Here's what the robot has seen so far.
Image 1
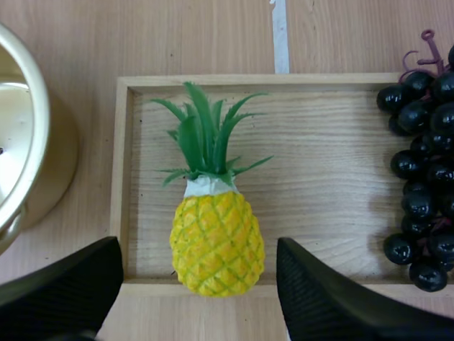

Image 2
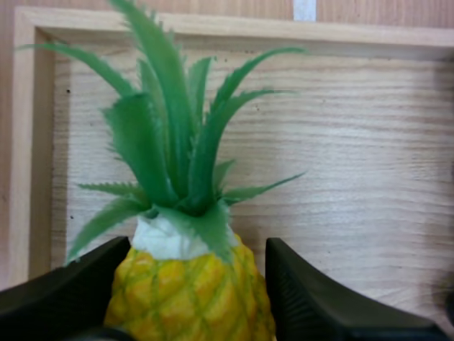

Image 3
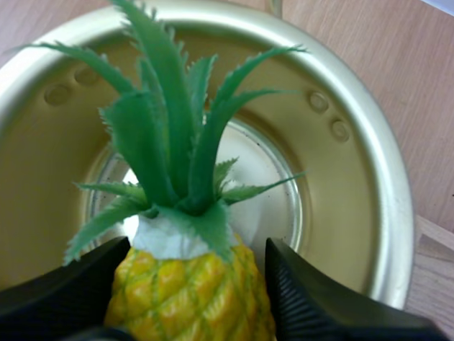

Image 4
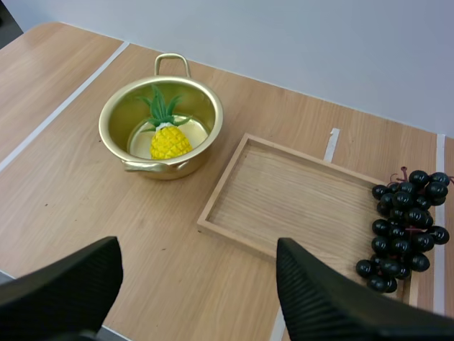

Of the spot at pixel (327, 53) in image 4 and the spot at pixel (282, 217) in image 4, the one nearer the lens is the spot at pixel (282, 217) in image 4.
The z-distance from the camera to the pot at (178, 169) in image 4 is 13.9 inches.
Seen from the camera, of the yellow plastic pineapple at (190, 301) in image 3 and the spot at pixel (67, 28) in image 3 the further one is the spot at pixel (67, 28) in image 3.
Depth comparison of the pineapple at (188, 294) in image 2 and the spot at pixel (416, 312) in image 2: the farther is the spot at pixel (416, 312) in image 2.
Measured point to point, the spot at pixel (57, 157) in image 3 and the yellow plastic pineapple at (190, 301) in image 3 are 3.8 inches apart.
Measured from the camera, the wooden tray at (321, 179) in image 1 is 8.4 inches away.
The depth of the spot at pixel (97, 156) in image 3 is 6.0 inches.
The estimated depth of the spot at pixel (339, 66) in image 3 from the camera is 4.1 inches.
